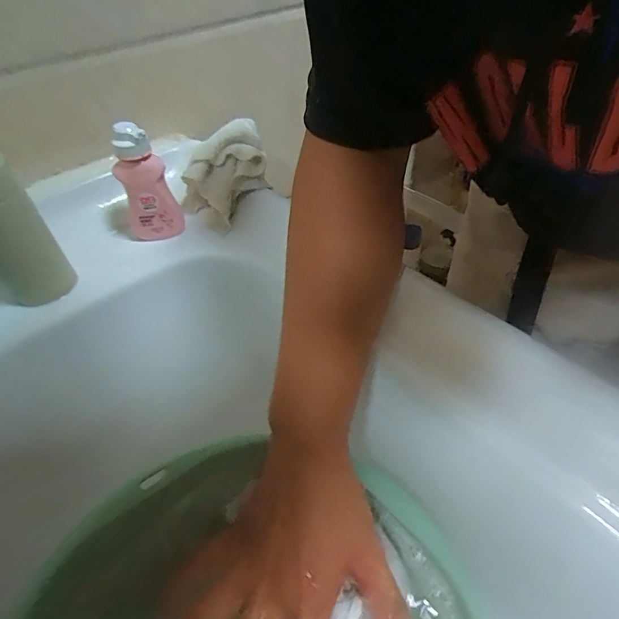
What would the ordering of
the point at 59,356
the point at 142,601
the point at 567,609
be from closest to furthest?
the point at 567,609
the point at 142,601
the point at 59,356

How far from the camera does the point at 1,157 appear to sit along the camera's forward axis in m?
0.306

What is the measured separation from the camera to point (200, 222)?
443 millimetres

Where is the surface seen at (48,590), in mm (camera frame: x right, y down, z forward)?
(-150, 162, 236)

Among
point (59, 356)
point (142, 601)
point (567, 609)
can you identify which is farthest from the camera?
point (59, 356)

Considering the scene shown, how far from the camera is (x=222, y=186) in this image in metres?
0.418

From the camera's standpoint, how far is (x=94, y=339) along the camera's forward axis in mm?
362

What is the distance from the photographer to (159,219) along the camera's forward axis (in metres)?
0.405

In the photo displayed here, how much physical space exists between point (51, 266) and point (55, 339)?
12.2 cm

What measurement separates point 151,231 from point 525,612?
42.1 centimetres

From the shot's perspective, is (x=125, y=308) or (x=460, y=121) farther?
(x=125, y=308)

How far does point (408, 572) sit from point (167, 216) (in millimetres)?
359

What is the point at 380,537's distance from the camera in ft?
0.862

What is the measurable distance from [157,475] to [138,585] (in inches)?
2.63

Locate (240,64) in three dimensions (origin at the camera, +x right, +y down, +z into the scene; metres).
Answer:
(-0.081, -0.288, 0.483)

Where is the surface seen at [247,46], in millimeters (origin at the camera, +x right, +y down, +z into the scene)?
(-72, -307, 477)

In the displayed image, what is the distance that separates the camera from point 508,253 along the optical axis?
480 mm

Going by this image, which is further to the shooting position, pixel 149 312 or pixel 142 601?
pixel 149 312

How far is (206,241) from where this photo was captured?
0.433 m

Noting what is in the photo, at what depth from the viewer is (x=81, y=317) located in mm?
349

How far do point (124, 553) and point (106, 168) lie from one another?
36.6 cm

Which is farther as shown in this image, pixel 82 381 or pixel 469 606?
pixel 82 381

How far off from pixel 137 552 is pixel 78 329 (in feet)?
0.601
